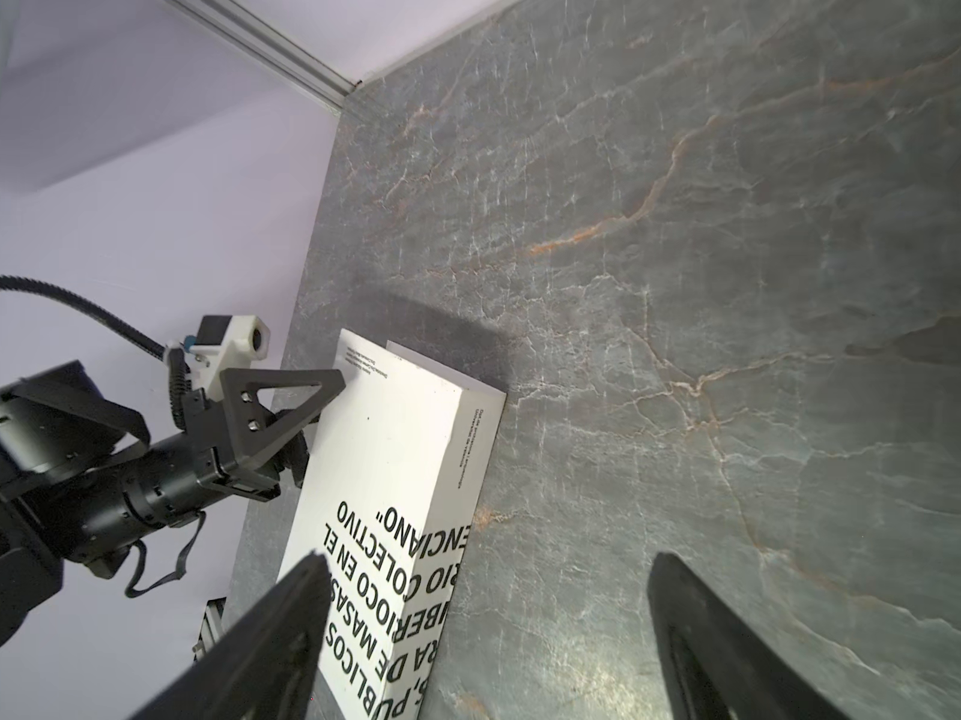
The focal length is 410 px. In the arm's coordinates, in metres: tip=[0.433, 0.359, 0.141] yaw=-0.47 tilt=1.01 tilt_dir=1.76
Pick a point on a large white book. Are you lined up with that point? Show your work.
Large white book: at (403, 441)
Going straight down, the gripper lands at: (680, 522)
Error right in the picture ~ -0.155 m
Error up in the picture ~ 0.039 m
Picture right, in the arm's axes = (cos(yaw), sin(yaw)) = (cos(-0.47), sin(-0.47)) = (0.892, -0.453)
Picture up, in the arm's axes = (-sin(yaw), cos(yaw)) = (0.453, 0.892)
Move = error right * picture right + error up * picture up = -0.155 * (0.892, -0.453) + 0.039 * (0.453, 0.892) = (-0.121, 0.105) m
New position = tip + move = (0.433, 0.359) + (-0.121, 0.105) = (0.312, 0.464) m
Distance to move = sqrt((-0.121)**2 + 0.105**2) = 0.160 m
Lined up (within 0.02 m)? 0.160 >= 0.02, so no
